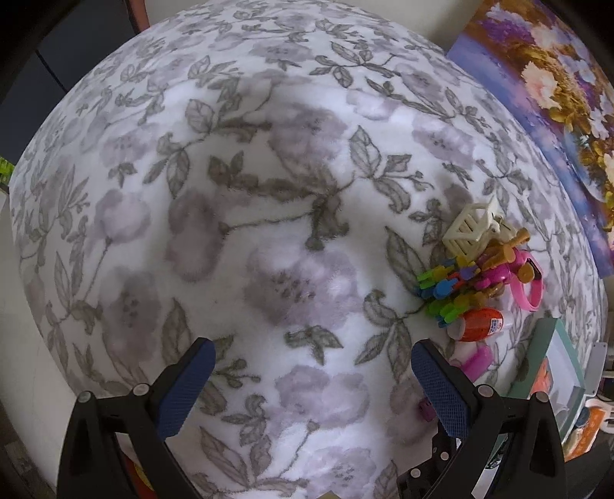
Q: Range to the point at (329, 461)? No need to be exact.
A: Around 13 cm.
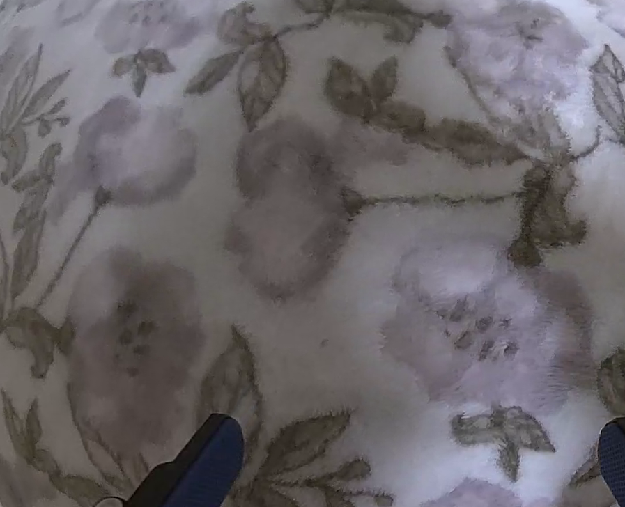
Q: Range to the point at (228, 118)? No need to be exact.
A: Around 16 cm.
